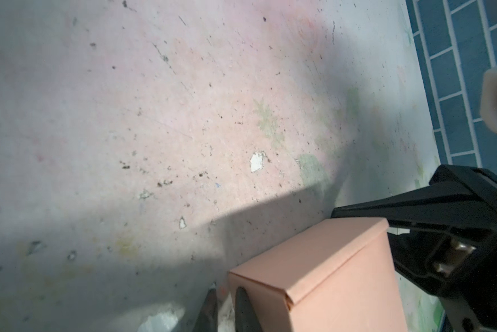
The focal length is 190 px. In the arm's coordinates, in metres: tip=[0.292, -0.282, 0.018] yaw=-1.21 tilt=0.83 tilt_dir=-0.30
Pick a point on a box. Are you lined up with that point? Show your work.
Box: pixel (328, 281)
Spot straight below the gripper: (214, 292)
Error right in the picture ≈ 0.035 m
Error up in the picture ≈ 0.009 m
Picture right, in the arm's axes = (cos(yaw), sin(yaw)) = (cos(-1.21), sin(-1.21)) = (0.353, -0.936)
Picture up, in the arm's axes = (-sin(yaw), cos(yaw)) = (0.936, 0.353)
Move = error right × picture right + error up × picture up = 0.035 × (0.353, -0.936) + 0.009 × (0.936, 0.353) = (0.021, -0.030) m
New position = tip + move = (0.292, -0.282) + (0.021, -0.030) = (0.313, -0.312) m
Distance to move = √(0.021² + (-0.030)²) = 0.037 m
Lined up (within 0.02 m)? 0.037 ≥ 0.02, so no
